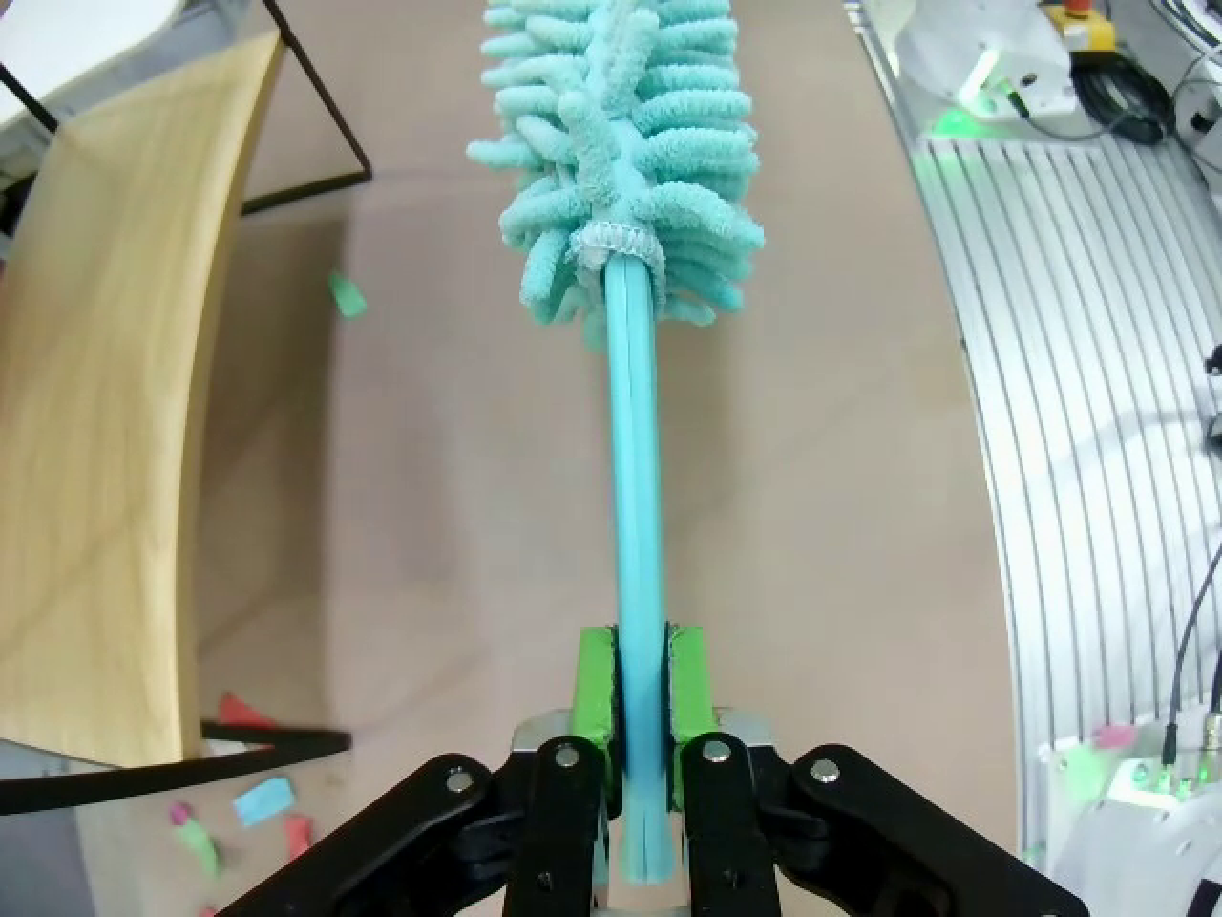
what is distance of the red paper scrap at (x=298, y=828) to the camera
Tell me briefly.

The depth is 36.2 centimeters.

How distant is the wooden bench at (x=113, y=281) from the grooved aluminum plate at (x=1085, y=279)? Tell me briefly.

Roughly 78.2 centimeters in a straight line.

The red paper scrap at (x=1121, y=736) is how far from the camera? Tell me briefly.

Roughly 44.6 centimeters from the viewpoint.

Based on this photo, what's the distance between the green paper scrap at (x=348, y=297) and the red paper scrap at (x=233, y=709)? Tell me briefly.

Straight line: 29.0 centimeters.

